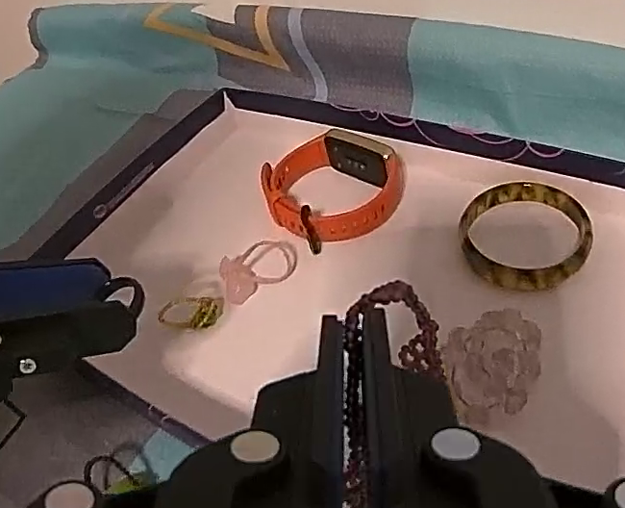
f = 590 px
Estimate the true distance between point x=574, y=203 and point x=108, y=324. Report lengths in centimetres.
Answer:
20.8cm
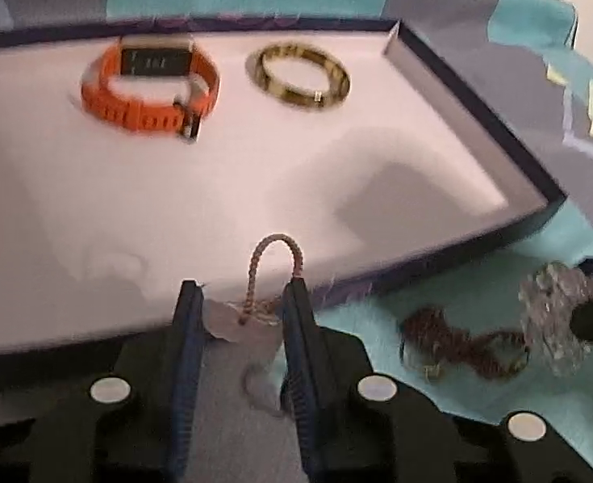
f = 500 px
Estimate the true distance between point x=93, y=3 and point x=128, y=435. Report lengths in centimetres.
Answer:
31.7cm
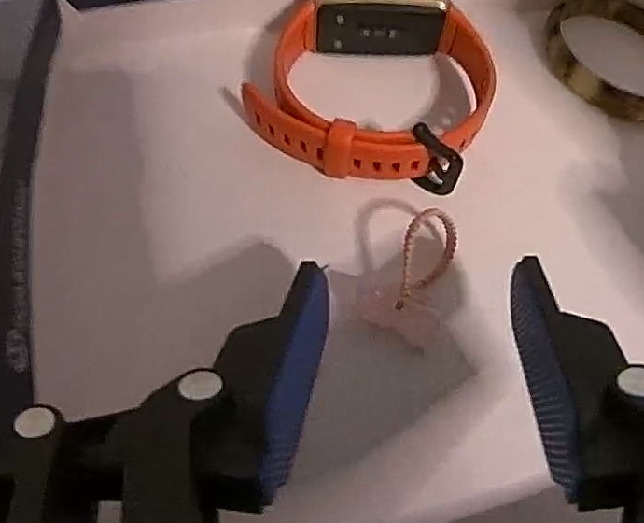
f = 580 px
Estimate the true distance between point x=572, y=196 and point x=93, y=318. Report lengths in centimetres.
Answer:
13.9cm
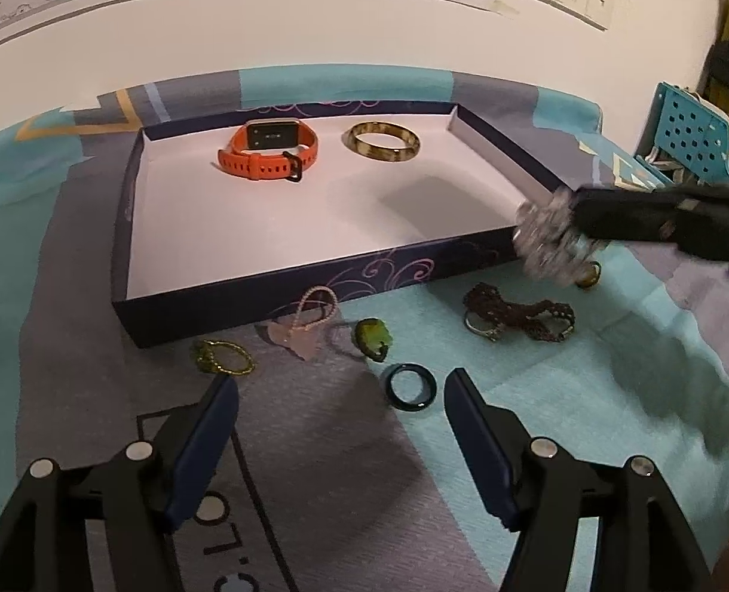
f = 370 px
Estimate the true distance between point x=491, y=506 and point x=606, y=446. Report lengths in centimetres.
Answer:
11.7cm
